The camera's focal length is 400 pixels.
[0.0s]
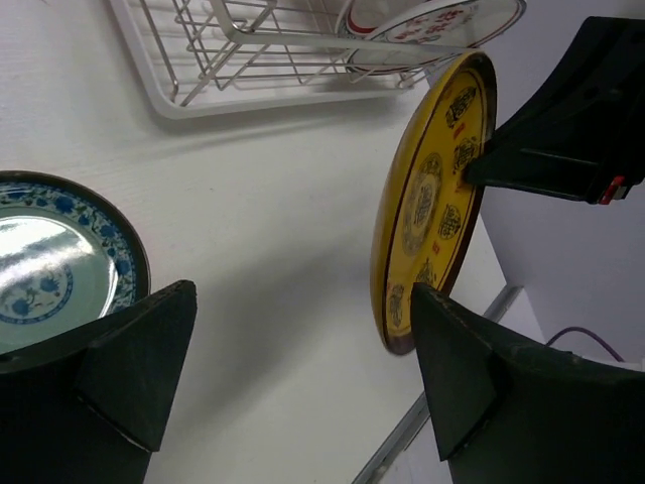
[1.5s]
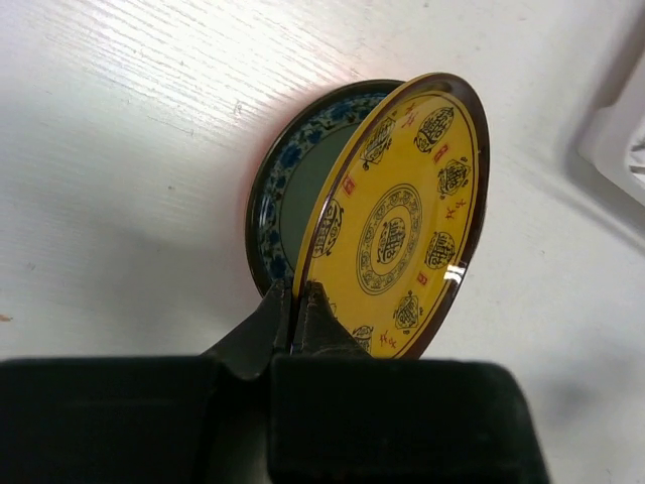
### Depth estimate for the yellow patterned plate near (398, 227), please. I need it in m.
0.198 m.

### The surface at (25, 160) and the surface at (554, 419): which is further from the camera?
The surface at (554, 419).

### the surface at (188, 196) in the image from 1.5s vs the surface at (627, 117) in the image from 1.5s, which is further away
The surface at (627, 117) in the image from 1.5s.

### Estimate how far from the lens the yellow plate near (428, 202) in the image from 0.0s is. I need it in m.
0.221 m.

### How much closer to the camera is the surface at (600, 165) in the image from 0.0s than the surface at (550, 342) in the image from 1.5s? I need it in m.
0.109 m.

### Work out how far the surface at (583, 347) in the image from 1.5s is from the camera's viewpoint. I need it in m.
0.366 m.

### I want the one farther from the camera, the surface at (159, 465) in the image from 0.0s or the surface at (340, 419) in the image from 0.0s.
The surface at (340, 419) in the image from 0.0s.

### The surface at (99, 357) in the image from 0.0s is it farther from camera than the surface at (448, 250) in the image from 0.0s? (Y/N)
N.

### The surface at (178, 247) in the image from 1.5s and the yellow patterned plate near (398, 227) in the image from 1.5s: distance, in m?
0.114 m.

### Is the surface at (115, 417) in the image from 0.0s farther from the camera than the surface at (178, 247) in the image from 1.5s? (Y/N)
N.

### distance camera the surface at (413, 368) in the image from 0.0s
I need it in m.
0.526 m.

